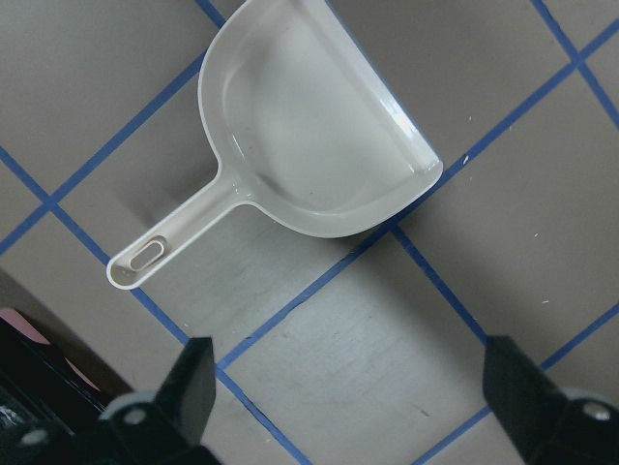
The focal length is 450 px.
1. What side-to-side motion aligns the claw with the dustpan at x=316, y=147 in cm? Answer in JSON. Count right as positive.
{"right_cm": -1.9}
